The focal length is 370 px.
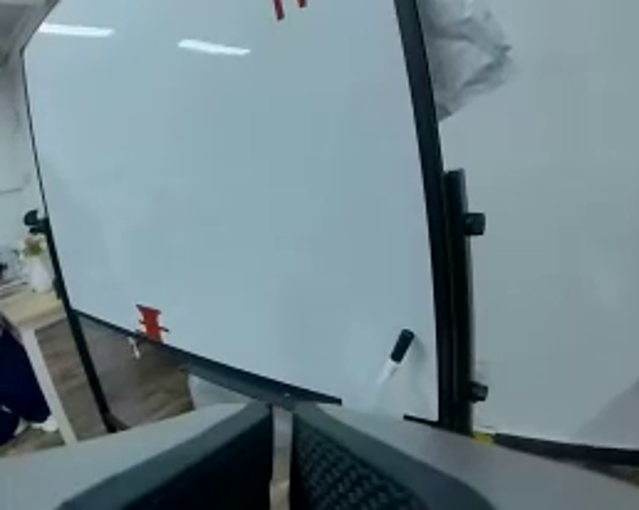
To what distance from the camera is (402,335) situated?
451 mm

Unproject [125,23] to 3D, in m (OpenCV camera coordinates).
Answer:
(-0.367, -0.446, 0.582)

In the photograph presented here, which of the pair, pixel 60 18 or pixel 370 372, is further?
pixel 60 18

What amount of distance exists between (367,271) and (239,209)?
0.720 ft

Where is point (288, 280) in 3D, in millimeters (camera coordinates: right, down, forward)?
(-44, 38, 535)

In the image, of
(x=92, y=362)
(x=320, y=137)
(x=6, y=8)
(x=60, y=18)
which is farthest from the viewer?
(x=6, y=8)

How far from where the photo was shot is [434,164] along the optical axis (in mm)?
380

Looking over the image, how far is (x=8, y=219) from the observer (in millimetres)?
3482

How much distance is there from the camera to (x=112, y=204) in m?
0.759

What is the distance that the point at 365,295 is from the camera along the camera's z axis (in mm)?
474

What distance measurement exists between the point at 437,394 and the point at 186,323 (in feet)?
1.596

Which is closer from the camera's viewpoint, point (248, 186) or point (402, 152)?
point (402, 152)

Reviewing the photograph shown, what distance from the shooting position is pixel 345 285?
0.486m

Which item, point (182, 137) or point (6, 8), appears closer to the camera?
point (182, 137)

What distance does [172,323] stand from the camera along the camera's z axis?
746mm

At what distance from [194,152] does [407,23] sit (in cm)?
37.8

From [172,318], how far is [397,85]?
62.0 cm

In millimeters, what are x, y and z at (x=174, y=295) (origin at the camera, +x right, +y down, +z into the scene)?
(-288, 85, 712)

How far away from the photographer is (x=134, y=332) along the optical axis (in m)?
0.862

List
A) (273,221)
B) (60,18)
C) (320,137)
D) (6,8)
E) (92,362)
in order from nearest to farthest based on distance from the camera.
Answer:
1. (320,137)
2. (273,221)
3. (60,18)
4. (92,362)
5. (6,8)

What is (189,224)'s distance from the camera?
62.5cm

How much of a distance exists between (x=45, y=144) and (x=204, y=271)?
76.5 centimetres

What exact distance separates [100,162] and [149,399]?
1666mm
